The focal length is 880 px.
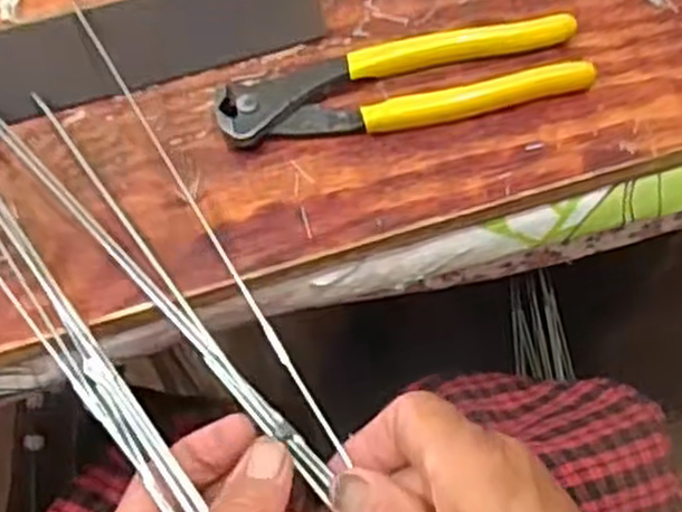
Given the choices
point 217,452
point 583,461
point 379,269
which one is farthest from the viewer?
point 583,461

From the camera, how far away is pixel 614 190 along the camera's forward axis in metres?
0.39

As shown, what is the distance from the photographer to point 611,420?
0.50 meters

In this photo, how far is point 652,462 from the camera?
1.570 ft

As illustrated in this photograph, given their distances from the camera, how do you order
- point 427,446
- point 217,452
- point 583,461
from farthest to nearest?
1. point 583,461
2. point 217,452
3. point 427,446

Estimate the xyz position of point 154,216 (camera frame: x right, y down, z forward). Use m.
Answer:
(-0.077, -0.016, 0.379)

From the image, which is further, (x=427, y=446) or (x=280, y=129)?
(x=280, y=129)

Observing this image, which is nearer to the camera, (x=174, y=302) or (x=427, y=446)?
(x=427, y=446)

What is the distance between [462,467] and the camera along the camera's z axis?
28.3 centimetres

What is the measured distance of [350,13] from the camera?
1.400 feet

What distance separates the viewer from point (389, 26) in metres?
0.42

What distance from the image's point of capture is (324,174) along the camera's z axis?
38.4 centimetres

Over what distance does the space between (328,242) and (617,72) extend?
0.516ft

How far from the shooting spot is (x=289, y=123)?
1.285ft

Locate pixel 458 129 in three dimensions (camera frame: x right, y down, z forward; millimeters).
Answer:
(53, -57, 390)

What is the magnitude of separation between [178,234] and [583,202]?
0.18 meters

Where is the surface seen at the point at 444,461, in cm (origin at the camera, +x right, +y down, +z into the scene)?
(3.4, 6.9, 28.8)

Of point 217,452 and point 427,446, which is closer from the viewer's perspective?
point 427,446

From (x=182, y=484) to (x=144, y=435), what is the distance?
2.3 cm

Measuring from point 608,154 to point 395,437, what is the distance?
16.0 cm

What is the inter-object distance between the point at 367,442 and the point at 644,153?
6.97 inches

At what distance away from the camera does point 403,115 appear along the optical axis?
0.39 meters

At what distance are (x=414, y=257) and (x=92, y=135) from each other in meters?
0.15
